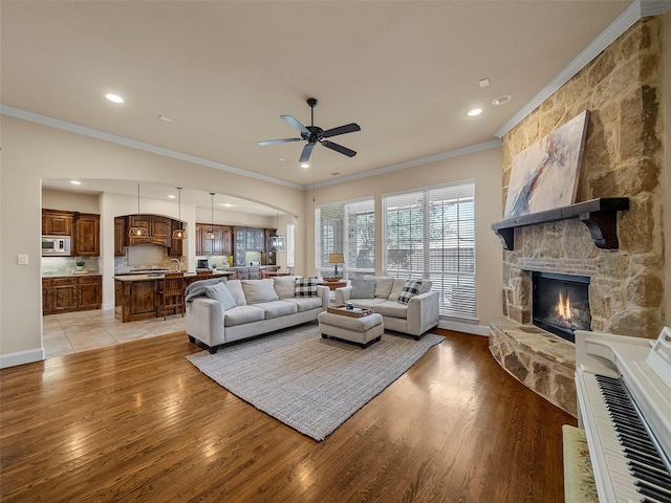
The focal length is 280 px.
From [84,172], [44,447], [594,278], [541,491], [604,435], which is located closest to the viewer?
[604,435]

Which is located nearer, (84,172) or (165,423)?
(165,423)

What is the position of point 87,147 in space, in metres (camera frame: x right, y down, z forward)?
(-3.50, -1.47, 3.89)

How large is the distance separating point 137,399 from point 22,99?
3.59 metres

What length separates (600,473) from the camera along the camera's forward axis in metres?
0.91

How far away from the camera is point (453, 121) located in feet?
12.1

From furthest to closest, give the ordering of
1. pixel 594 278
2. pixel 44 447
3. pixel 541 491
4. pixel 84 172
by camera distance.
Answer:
pixel 84 172 → pixel 594 278 → pixel 44 447 → pixel 541 491

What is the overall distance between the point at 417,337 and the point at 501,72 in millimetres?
3537

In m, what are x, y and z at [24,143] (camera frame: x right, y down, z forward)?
(-3.89, -1.36, 3.46)

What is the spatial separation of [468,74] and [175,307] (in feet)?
21.6

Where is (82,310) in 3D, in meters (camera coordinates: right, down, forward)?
(-6.24, 1.46, 6.80)

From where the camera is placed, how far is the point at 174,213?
842cm

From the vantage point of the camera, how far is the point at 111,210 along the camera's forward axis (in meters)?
7.21

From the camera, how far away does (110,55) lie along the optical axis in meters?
2.43

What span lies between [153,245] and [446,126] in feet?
28.5

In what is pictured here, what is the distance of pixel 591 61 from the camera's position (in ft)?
8.21

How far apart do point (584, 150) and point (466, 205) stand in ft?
7.28

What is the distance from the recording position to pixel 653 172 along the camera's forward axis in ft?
6.73

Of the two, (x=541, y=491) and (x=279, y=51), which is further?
(x=279, y=51)

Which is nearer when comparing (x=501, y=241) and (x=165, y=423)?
(x=165, y=423)

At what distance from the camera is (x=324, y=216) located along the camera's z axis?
694cm

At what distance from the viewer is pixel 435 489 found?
5.37 ft

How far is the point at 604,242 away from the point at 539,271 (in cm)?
122
